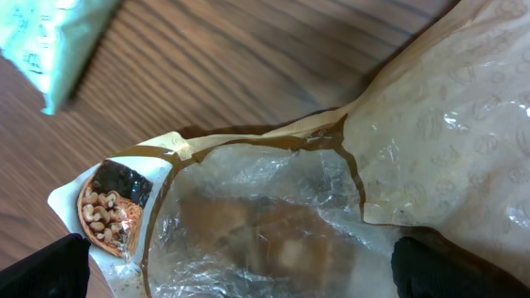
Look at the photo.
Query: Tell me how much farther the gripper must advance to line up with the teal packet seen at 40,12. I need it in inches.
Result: 2.6 in from the fingertips.
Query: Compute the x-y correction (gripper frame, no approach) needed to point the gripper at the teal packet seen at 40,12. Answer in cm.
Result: It's 8.7 cm to the left and 6.7 cm up.
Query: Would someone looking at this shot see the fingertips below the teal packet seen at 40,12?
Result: Yes.
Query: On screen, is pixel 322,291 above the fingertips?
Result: No.
